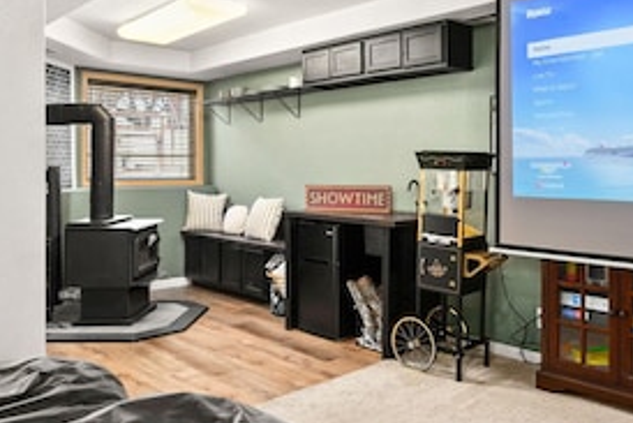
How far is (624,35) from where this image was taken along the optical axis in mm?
2844

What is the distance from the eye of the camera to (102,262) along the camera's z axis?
5.02 metres

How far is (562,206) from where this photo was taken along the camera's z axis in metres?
3.20

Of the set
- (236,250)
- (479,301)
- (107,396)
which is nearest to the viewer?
(107,396)

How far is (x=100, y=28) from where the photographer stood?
536 centimetres

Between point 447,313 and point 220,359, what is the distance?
1617mm

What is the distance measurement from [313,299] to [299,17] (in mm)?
2327

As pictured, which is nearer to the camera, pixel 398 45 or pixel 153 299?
pixel 398 45

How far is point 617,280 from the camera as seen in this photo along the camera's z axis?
9.89 feet

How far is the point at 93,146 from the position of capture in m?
4.75

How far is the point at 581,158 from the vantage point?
308 cm

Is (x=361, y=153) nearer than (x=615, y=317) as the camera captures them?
No

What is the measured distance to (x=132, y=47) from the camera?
19.8 ft

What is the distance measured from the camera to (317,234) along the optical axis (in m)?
4.70

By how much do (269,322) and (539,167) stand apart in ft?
9.16

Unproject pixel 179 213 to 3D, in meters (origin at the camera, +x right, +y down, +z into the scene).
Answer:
(-1.50, 0.00, 6.91)

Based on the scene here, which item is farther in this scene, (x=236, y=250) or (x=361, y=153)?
(x=236, y=250)

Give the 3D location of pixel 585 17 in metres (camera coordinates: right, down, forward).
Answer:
(1.46, -1.05, 2.99)

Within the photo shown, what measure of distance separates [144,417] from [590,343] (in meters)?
2.46

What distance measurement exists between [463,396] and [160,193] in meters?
4.43

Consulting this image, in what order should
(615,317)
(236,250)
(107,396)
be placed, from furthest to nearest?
(236,250), (615,317), (107,396)

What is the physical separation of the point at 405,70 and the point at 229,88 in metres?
3.02

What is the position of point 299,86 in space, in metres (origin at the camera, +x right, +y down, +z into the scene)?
(-0.12, -1.18, 5.49)
